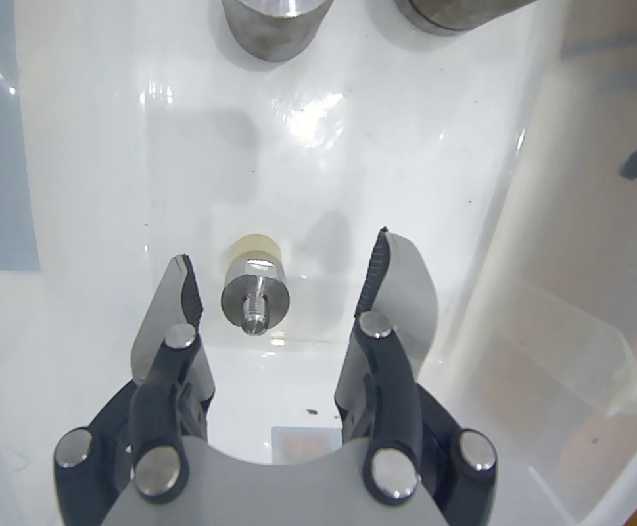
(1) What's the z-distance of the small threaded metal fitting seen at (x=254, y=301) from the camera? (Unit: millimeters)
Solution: 109
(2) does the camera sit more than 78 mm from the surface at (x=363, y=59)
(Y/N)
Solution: Y
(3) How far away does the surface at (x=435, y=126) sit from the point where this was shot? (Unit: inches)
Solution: 5.6
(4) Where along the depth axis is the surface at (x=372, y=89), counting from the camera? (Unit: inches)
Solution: 5.2
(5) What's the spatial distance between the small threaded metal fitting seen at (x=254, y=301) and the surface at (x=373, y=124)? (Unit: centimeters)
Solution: 9.3
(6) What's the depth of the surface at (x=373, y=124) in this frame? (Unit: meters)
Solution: 0.138
